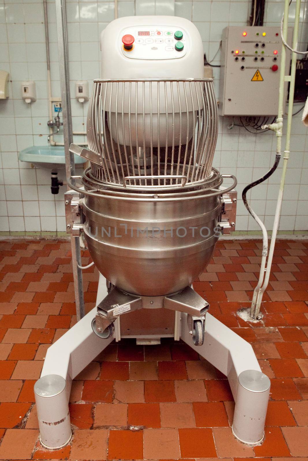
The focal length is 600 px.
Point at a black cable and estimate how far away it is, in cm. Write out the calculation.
Position in the image: (259, 181)
Endpoints: (244, 204), (281, 154)
Size in the image = √((281 − 244)² + (204 − 154)²) = 62 px
True size ≈ 27.6 cm
Distance = focal length × true size / size in the image = 600 × 27.6 / 62 = 267.1 cm
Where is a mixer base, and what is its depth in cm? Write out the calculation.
Position in the image: (210, 349)
Endpoints: (42, 373), (268, 378)
Size in the image = √((268 − 42)² + (378 − 373)²) = 226 px
True size ≈ 82.6 cm
Distance = focal length × true size / size in the image = 600 × 82.6 / 226 = 219.3 cm
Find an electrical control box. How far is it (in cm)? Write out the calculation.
Position in the image: (251, 71)
Endpoints: (245, 115), (257, 26)
Size in the image = √((257 − 245)² + (115 − 26)²) = 90 px
True size ≈ 51.5 cm
Distance = focal length × true size / size in the image = 600 × 51.5 / 90 = 343.3 cm
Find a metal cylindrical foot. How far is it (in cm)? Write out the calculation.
Position in the image: (52, 411)
Endpoints: (49, 375), (56, 447)
Size in the image = √((56 − 49)² + (447 − 375)²) = 72 px
True size ≈ 25.3 cm
Distance = focal length × true size / size in the image = 600 × 25.3 / 72 = 210.8 cm
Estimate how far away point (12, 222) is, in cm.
395.2
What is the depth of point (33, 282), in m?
3.26
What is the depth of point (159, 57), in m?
1.87
